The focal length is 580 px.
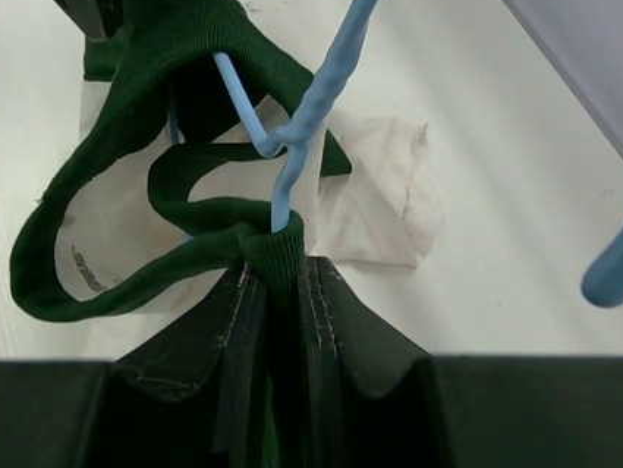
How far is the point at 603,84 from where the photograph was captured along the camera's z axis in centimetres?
60.0

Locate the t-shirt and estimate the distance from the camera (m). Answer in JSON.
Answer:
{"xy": [172, 0], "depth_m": 0.173}

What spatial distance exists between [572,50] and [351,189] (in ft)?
1.12

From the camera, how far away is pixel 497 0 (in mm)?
627

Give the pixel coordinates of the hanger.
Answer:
(356, 13)

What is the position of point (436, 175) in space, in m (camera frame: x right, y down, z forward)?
(0.106, -0.051, 0.499)

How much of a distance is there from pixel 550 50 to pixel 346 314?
0.64m

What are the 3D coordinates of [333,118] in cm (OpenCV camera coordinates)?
(1.8, -9.9, 48.8)

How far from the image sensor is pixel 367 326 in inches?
3.72

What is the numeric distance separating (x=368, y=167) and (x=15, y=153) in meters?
0.27

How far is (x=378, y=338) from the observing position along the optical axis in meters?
0.09

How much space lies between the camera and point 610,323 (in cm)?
48.3

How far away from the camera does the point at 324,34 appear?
0.54 m

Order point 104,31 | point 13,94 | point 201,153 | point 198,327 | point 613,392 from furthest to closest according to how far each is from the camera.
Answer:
point 13,94 → point 201,153 → point 104,31 → point 198,327 → point 613,392

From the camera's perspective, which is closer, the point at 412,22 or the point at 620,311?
the point at 620,311

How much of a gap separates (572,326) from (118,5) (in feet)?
1.41

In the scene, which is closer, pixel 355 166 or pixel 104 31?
pixel 104 31

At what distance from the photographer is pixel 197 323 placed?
0.10 m

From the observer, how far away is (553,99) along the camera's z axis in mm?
583
